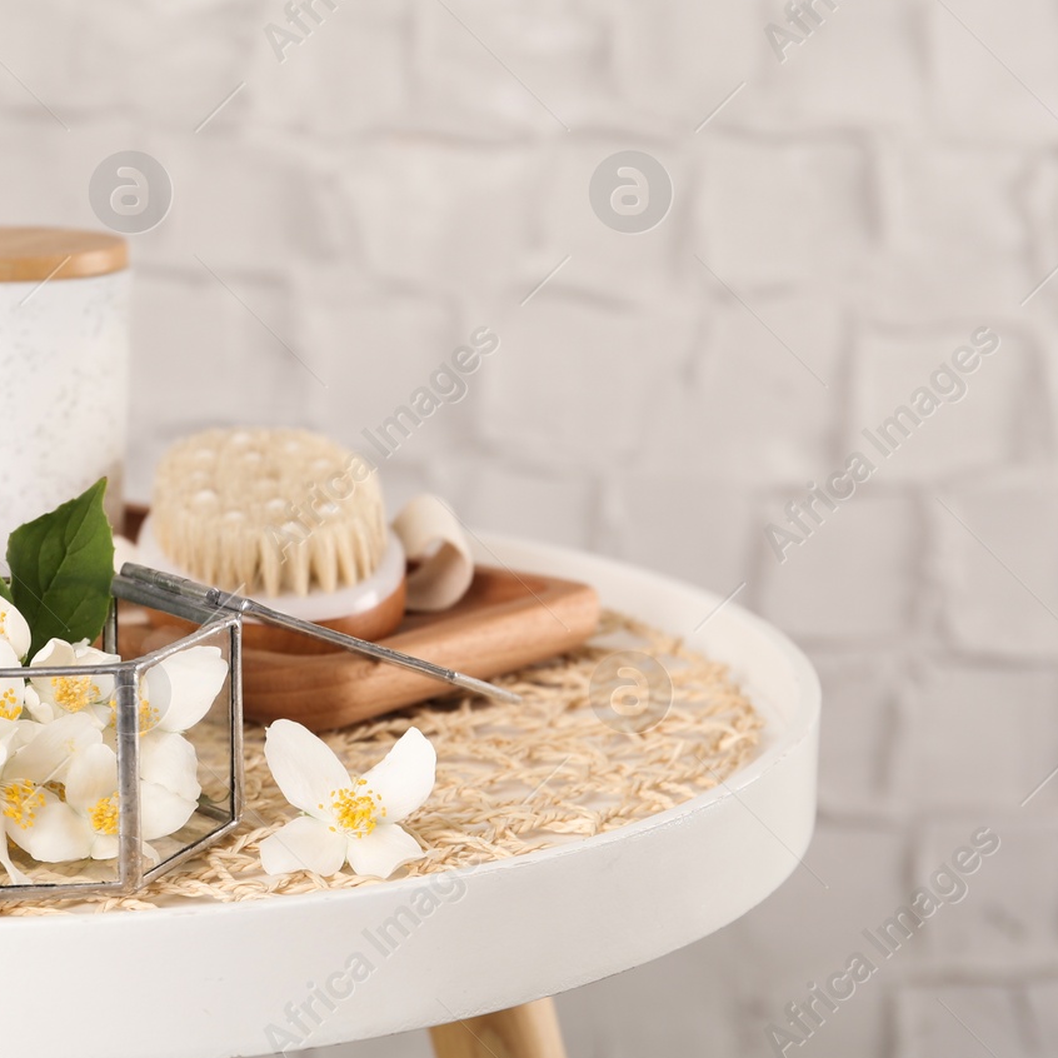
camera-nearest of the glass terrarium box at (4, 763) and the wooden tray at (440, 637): the glass terrarium box
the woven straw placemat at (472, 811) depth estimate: 65.4 centimeters
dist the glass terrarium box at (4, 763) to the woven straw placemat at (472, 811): 12.5 centimeters
